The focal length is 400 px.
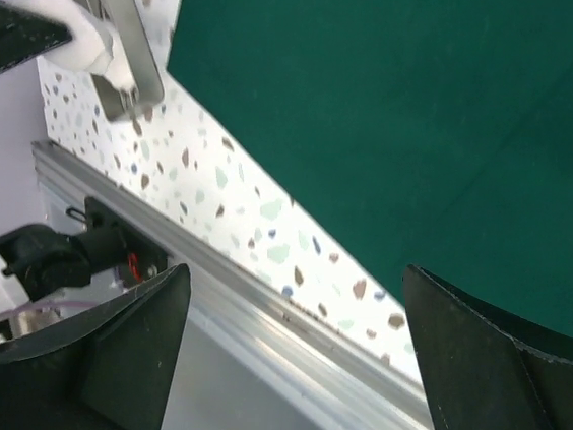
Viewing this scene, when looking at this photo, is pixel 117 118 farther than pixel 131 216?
No

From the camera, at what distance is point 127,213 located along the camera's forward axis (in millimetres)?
564

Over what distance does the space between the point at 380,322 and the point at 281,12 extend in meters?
0.259

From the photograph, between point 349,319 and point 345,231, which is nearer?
point 345,231

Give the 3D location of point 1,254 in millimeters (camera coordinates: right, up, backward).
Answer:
(-328, -46, -465)

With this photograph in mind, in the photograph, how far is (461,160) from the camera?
0.249 metres

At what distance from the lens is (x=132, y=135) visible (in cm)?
50.3

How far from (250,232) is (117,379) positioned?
318 millimetres

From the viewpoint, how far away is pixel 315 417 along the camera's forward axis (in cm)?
41.8

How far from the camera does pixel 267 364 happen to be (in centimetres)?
44.9

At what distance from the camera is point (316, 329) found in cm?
38.5

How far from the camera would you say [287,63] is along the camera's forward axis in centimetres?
31.8

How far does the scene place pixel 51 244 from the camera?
47.8 centimetres

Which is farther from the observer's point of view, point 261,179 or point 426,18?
point 261,179

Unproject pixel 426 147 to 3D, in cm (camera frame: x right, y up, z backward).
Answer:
(9.2, 4.4, -26.2)

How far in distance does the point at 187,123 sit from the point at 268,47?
0.139 meters

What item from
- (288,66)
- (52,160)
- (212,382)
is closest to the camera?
(288,66)

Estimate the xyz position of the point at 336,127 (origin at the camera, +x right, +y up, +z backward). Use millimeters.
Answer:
(38, 66, -304)

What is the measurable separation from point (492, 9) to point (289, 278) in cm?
26.8

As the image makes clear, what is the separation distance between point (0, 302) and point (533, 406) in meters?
0.525

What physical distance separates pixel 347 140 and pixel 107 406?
0.824 ft

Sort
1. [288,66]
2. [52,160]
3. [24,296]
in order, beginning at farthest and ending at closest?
1. [52,160]
2. [24,296]
3. [288,66]

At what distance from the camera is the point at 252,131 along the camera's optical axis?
1.192ft
